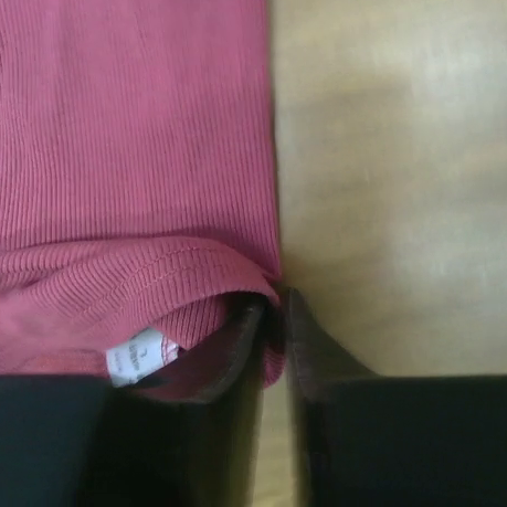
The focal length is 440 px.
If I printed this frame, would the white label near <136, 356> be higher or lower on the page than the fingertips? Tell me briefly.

The white label near <136, 356> is lower in the frame.

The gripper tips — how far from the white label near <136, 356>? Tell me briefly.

The Euclidean distance from the gripper fingertips to the white label near <136, 356> is 50 millimetres.

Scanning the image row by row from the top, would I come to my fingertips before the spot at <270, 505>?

Yes.

